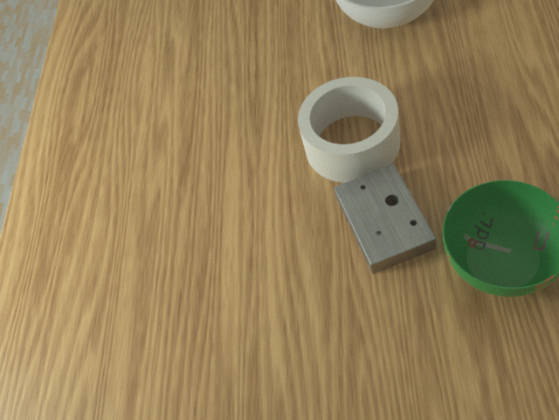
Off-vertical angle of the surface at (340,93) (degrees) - 0 degrees
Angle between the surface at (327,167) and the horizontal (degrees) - 90 degrees
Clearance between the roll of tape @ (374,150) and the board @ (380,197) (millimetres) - 6 millimeters
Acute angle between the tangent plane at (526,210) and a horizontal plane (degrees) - 61 degrees
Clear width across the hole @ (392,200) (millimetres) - 13 millimeters
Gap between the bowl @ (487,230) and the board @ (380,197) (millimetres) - 13 millimeters
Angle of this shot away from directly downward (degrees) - 35 degrees
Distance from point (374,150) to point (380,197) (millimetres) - 46 millimeters
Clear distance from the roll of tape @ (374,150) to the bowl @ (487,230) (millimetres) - 96 millimeters
